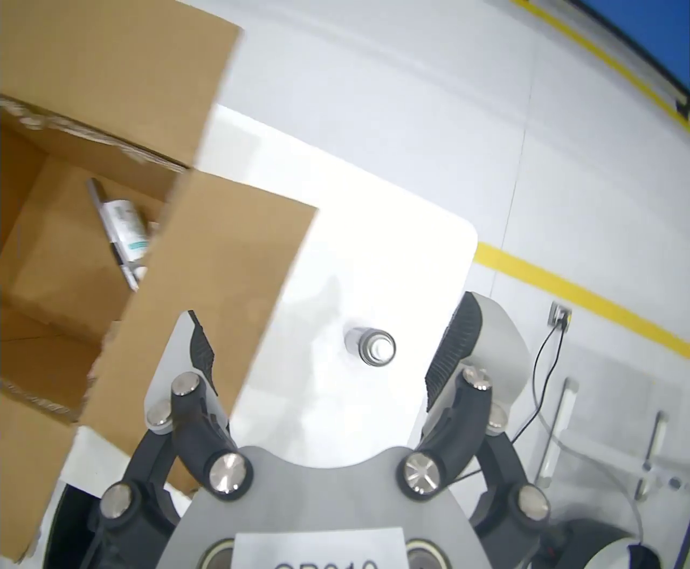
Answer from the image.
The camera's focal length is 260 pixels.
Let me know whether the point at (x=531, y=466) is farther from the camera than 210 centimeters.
No.
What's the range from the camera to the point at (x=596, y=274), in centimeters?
117.7 centimeters.
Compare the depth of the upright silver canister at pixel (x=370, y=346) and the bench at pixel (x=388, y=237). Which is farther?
The bench.
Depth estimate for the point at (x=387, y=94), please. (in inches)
43.7 inches.
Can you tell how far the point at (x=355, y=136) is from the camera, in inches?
42.1 inches.
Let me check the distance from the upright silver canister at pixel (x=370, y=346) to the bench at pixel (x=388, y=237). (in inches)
7.4 inches.
